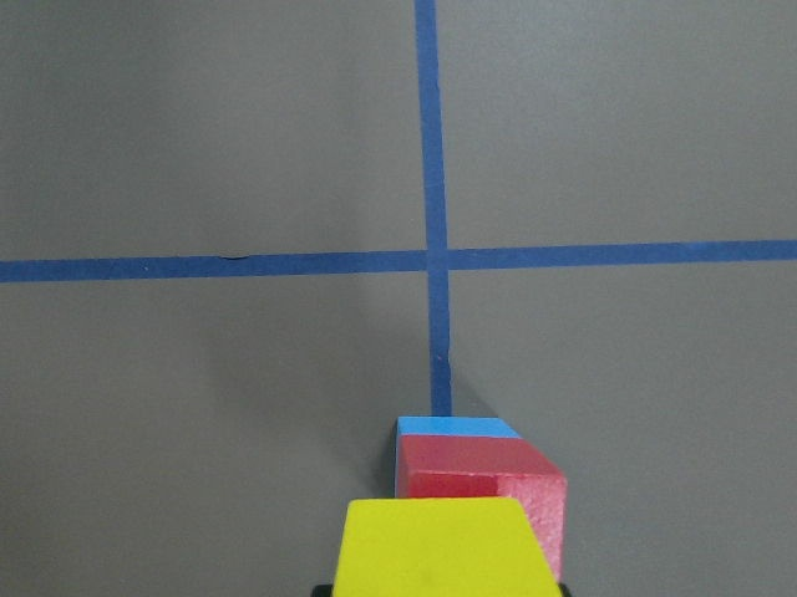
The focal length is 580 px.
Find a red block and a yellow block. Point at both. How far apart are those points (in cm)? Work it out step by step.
Red block: at (438, 465), depth ≈ 19.2 cm
Yellow block: at (430, 546), depth ≈ 15.0 cm
Difference across the image ≈ 1.0 cm
Depth difference = 19.2 - 15.0 = 4.2 cm
Total distance = √(difference across the image² + depth difference²) = √(1.0² + 4.2²) = 4.3 cm
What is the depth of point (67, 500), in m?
0.27
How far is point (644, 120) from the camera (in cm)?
28.2
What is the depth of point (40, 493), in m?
0.27
